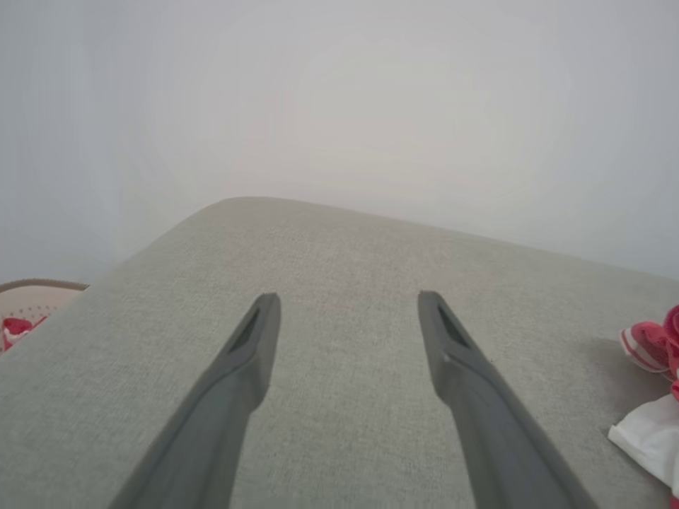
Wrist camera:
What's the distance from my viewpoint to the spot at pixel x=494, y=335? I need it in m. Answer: 0.296 metres.
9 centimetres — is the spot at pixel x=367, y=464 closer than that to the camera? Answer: Nope.
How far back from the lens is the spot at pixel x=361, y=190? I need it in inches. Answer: 27.4 inches.
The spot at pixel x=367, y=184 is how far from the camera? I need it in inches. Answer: 27.0 inches.
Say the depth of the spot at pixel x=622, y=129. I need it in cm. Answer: 55.4 centimetres.
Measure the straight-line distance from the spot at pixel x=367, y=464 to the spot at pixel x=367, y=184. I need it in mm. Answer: 550 millimetres.
